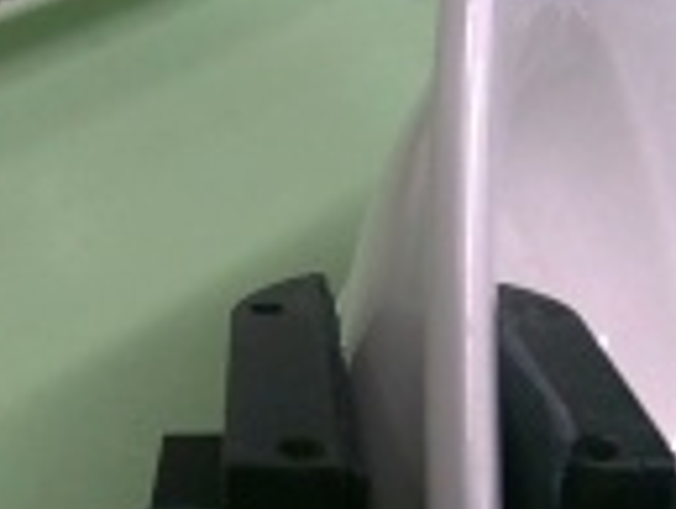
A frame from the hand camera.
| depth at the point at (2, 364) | 6.8 in. |
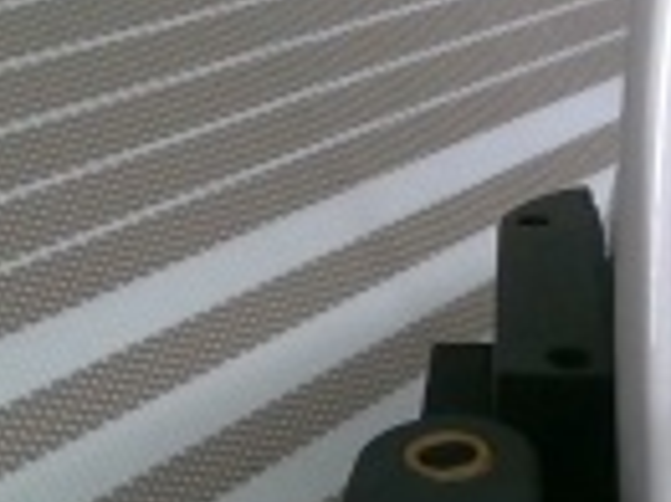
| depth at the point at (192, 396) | 9.0 in. |
